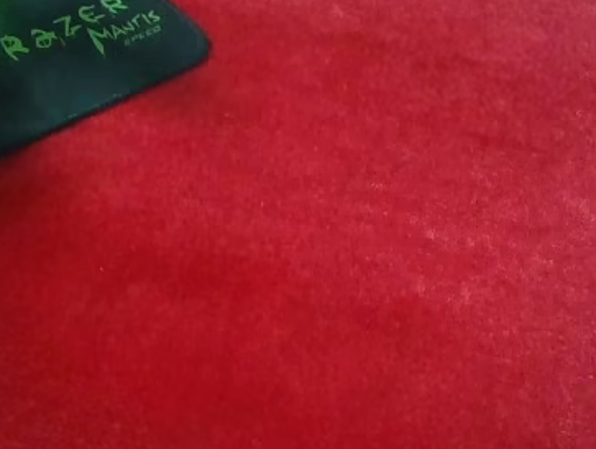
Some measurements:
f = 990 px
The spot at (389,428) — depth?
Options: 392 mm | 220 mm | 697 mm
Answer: 392 mm
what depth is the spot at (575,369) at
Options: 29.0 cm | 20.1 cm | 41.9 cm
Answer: 41.9 cm
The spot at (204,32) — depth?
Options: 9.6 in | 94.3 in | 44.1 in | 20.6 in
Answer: 20.6 in
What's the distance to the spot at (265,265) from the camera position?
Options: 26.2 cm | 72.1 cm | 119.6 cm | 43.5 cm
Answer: 43.5 cm
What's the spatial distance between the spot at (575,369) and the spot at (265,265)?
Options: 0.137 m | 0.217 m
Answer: 0.137 m
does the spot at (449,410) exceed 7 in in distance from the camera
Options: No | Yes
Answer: Yes
